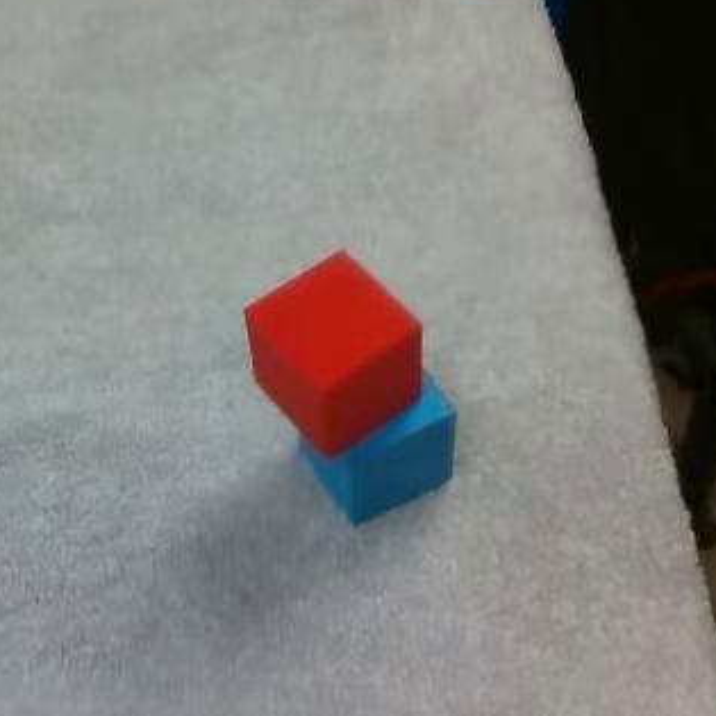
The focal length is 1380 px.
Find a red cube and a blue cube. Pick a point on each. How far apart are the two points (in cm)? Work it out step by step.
Red cube: pixel (335, 342), depth: about 39.0 cm
Blue cube: pixel (401, 462), depth: about 42.1 cm
Gap in the image plane: about 4.2 cm
Depth gap = 42.1 - 39.0 = 3.1 cm
Straight-line distance = sqrt(gap in the image plane^2 + depth gap^2) = sqrt(4.2^2 + 3.1^2) = 5.2 cm
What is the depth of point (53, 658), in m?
0.417
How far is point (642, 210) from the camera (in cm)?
122.1
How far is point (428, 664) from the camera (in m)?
0.407
